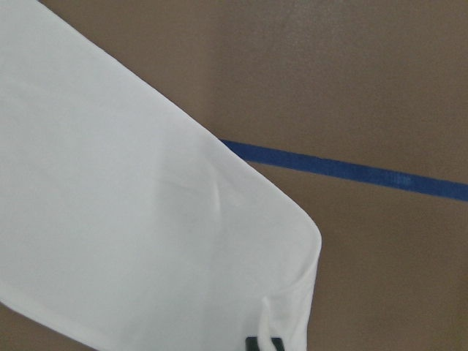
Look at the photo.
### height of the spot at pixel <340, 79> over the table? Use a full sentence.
Measured up from the table, the spot at pixel <340, 79> is at 0.0 cm.

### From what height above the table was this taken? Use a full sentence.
The camera is 20.9 cm above the table.

